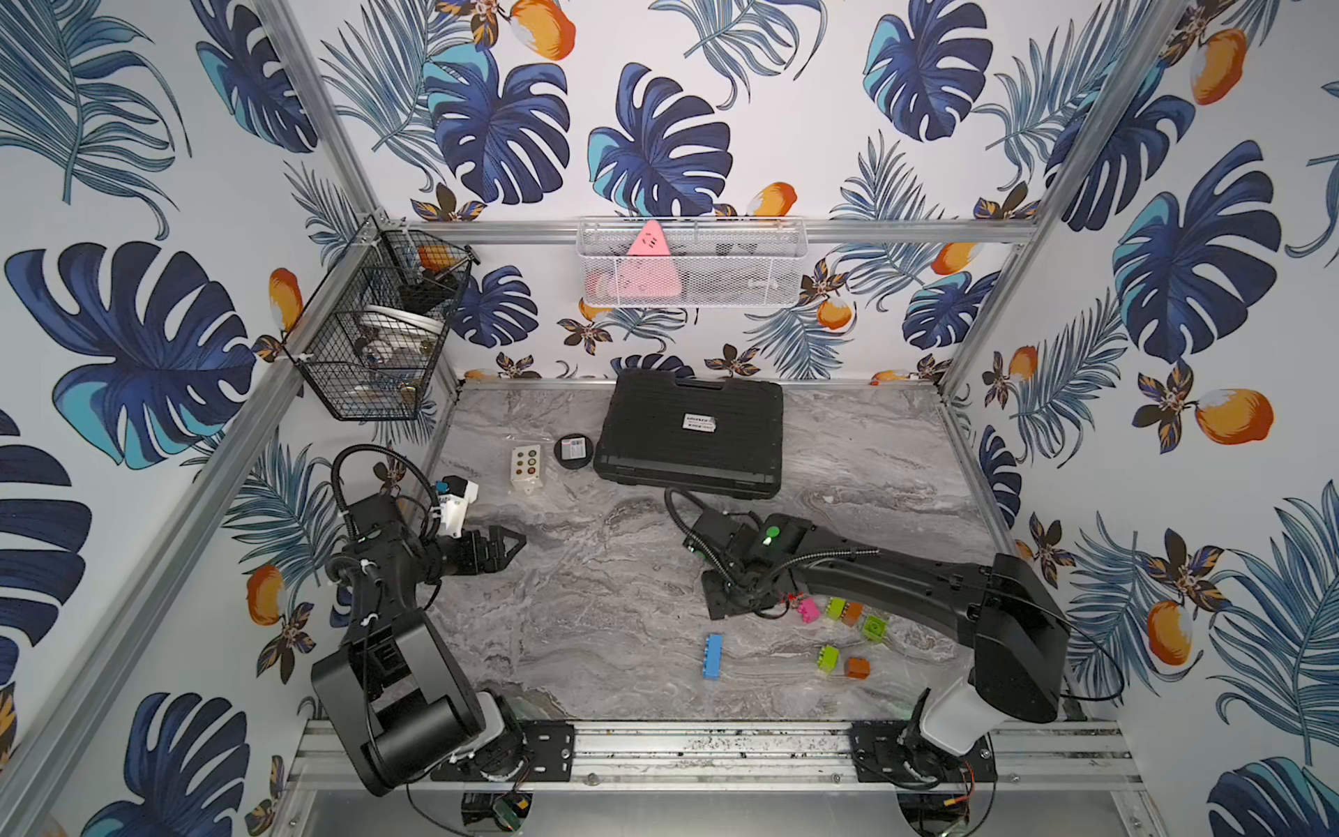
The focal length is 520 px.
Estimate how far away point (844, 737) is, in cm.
78.0
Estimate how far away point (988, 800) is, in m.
0.715
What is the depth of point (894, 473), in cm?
109.1
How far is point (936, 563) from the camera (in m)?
0.498
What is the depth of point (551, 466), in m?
1.095
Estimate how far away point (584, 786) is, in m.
0.739
